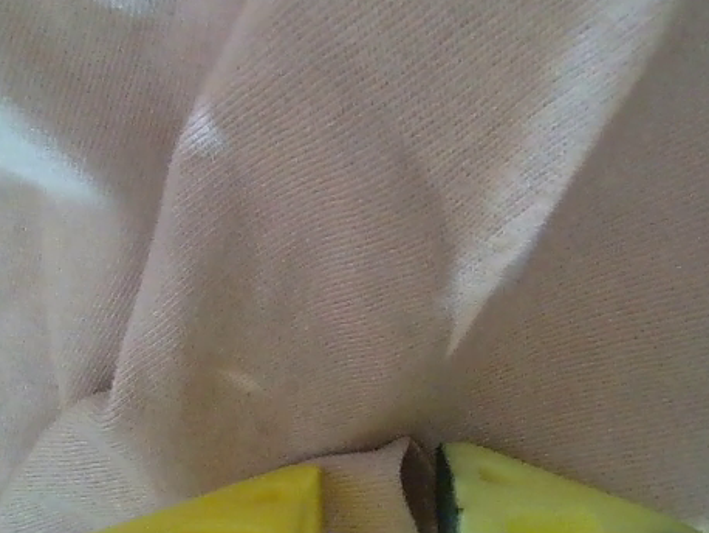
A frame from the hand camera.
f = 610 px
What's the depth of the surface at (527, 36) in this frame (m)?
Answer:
0.071 metres.
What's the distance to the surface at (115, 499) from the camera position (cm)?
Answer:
10.0 centimetres.
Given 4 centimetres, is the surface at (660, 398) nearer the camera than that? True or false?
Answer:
False.
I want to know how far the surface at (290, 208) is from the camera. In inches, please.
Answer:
3.1 inches.
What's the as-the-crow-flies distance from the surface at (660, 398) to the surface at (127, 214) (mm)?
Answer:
85 millimetres.
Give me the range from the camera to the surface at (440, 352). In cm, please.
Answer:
8.8 centimetres.
